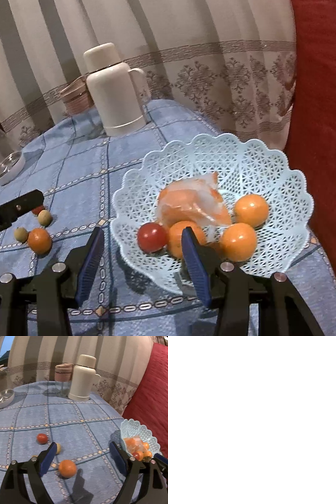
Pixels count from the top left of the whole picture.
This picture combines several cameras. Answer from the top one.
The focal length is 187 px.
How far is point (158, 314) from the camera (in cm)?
14.5
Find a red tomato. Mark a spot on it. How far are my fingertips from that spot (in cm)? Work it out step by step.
Where the fingertips would meet: at (142, 236), depth ~ 12.9 cm
Red tomato: at (152, 237), depth ~ 17.0 cm
Ahead = object depth - fingertip depth = 17.0 - 12.9 = 4.1 cm
Right of the fingertips ~ 0.9 cm
Down from the fingertips ~ 1.3 cm
Distance = sqrt(ahead**2 + right**2 + down**2) = sqrt(4.1**2 + 0.9**2 + 1.3**2) = 4.4 cm
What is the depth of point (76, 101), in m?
0.435
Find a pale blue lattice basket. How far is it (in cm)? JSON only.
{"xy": [265, 155], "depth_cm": 20.1}
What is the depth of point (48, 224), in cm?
29.2
